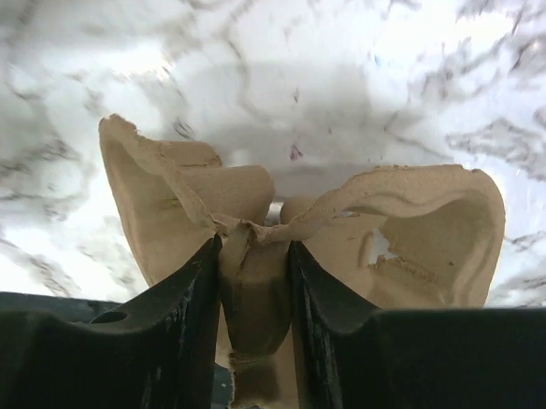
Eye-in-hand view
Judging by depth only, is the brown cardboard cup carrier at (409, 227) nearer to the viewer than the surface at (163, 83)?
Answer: yes
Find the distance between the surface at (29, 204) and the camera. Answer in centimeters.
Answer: 25.8 centimeters
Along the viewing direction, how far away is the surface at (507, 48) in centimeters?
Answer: 17.2 centimeters
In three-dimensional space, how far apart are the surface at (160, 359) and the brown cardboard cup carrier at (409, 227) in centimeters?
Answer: 13.8 centimeters
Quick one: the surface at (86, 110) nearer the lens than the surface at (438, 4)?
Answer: no
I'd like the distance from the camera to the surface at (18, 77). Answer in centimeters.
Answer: 23.2 centimeters
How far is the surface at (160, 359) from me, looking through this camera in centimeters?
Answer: 5.8 centimeters
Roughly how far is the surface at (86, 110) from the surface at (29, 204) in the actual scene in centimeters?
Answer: 8.7 centimeters
